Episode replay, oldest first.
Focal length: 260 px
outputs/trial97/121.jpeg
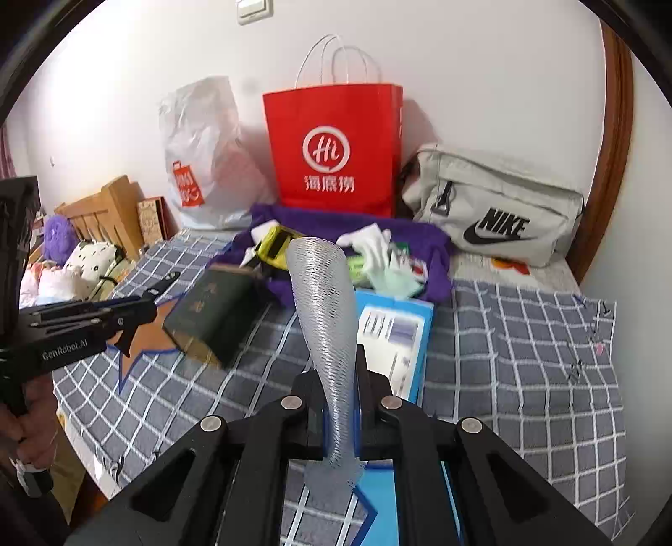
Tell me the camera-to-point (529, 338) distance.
~284 millimeters
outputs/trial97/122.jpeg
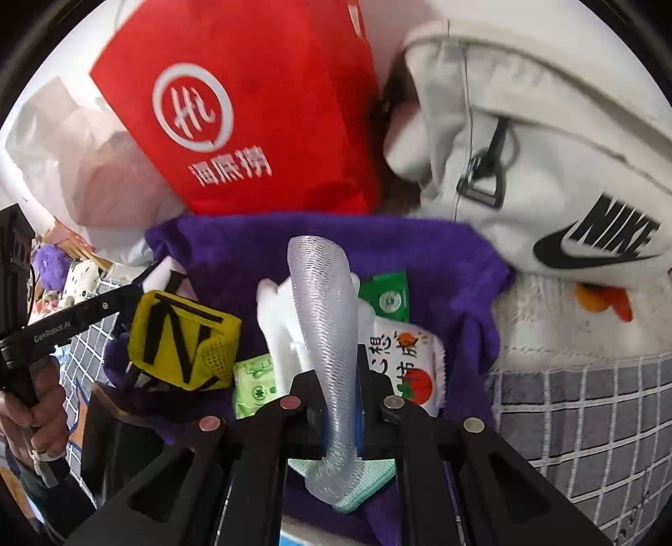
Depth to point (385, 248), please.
~197 millimeters
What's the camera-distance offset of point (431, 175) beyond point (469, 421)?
~111 millimeters
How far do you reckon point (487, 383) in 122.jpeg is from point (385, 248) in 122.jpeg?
~125 millimeters
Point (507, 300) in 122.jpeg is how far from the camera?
~172 millimeters
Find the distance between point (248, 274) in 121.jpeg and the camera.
~313 millimeters
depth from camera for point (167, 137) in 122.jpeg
~167 millimeters
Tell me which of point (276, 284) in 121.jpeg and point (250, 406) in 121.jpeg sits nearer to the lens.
point (250, 406) in 121.jpeg
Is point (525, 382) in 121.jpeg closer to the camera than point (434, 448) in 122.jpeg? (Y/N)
N
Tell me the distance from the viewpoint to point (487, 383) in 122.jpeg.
~145 millimeters
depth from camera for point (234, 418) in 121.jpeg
~231 millimeters
